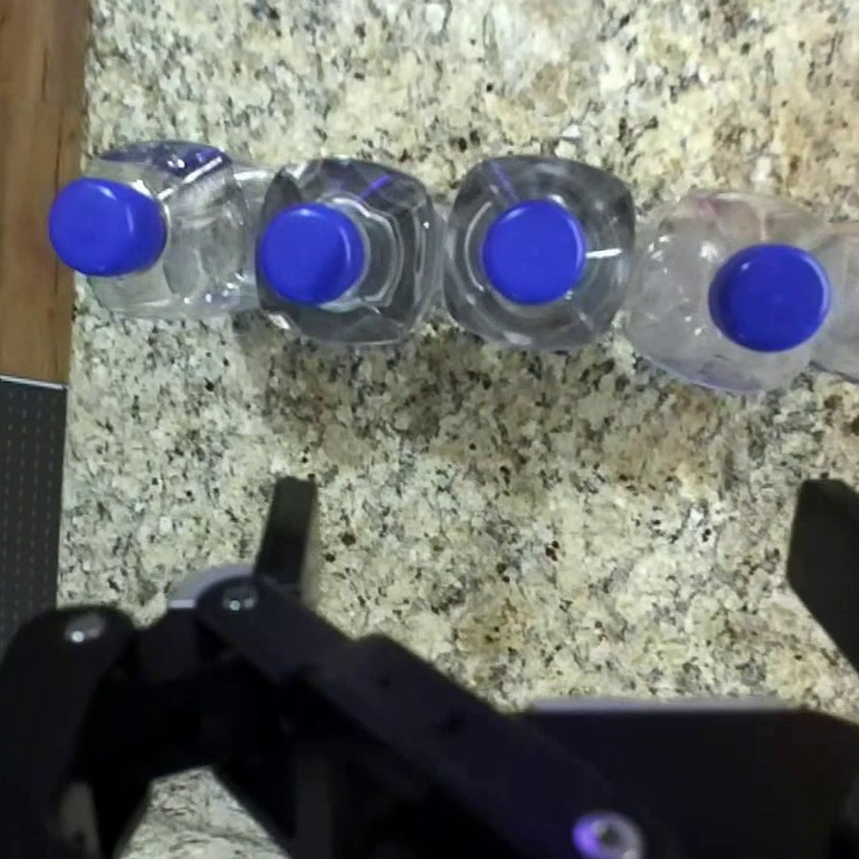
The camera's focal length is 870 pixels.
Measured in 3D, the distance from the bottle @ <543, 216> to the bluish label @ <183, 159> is 136mm.
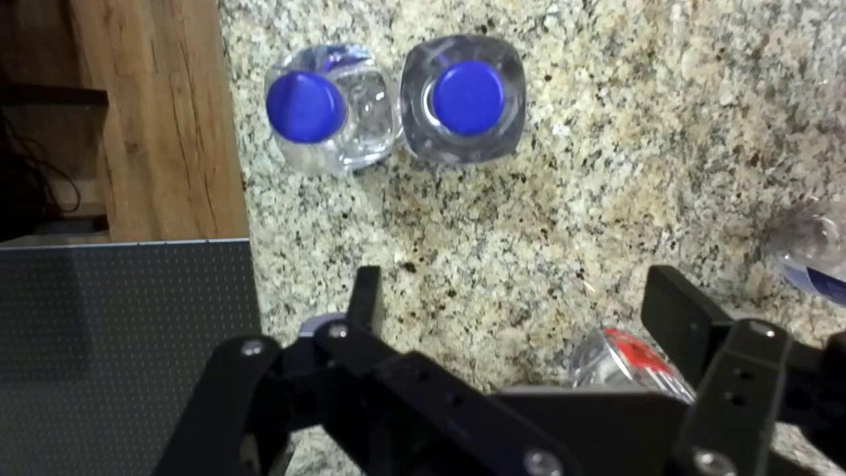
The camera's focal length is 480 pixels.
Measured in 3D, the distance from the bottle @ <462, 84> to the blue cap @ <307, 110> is 64mm.
